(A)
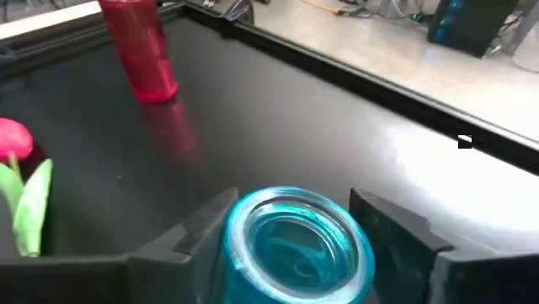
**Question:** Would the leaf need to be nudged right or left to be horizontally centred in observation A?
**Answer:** right

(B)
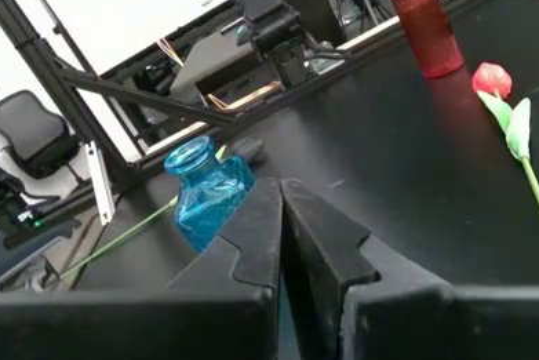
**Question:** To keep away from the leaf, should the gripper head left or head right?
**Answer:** left

